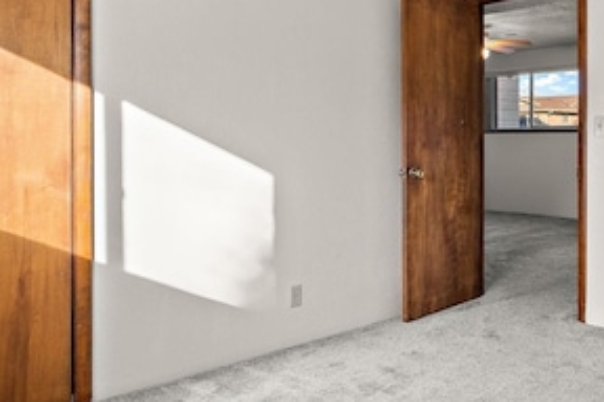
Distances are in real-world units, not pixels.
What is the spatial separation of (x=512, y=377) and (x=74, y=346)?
6.65ft

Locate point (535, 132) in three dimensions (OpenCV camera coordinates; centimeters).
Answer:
(344, -101, 887)

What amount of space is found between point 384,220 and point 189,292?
142cm

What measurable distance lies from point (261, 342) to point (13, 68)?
5.99ft

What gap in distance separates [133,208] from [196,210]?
0.32 meters

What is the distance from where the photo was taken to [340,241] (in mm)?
3884

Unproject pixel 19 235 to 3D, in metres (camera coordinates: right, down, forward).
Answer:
(-1.15, 0.13, 2.82)

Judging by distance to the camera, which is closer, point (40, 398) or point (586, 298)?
point (40, 398)

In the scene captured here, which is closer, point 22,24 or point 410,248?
point 22,24

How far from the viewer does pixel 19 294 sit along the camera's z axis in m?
2.84

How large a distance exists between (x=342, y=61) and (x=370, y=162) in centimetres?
66

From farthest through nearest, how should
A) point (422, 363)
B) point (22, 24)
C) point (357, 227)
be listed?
1. point (357, 227)
2. point (422, 363)
3. point (22, 24)

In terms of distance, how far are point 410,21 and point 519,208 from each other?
5974 mm

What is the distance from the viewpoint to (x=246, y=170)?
3424mm

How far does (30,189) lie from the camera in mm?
2837

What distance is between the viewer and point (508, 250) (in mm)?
6318

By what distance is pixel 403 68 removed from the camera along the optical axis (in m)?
3.88

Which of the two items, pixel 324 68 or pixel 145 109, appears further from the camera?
pixel 324 68

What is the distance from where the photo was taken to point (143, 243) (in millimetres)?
3096

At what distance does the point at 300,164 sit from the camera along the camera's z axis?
3.66 m

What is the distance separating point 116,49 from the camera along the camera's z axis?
9.71 feet

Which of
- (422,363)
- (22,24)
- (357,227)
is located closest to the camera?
(22,24)

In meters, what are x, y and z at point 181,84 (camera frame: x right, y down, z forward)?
(-0.58, -0.58, 3.16)
